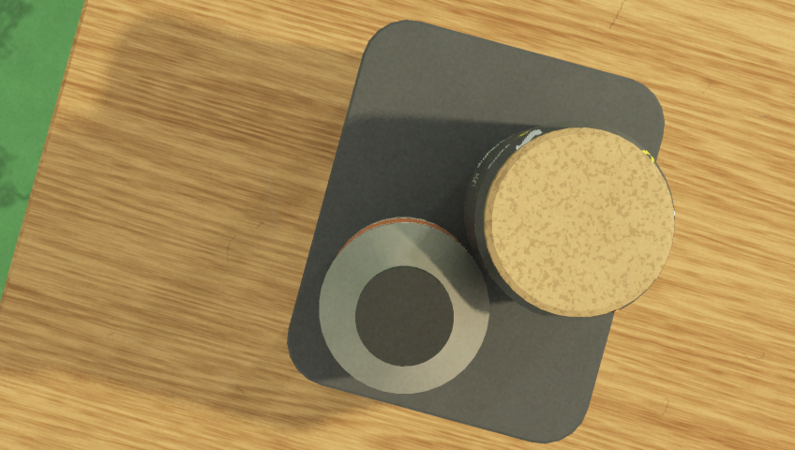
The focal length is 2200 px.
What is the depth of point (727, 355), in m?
1.010
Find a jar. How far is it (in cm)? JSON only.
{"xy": [570, 218], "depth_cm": 65.5}
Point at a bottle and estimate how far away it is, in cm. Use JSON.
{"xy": [403, 306], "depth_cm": 66.7}
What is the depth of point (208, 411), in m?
1.011
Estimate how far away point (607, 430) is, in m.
1.011
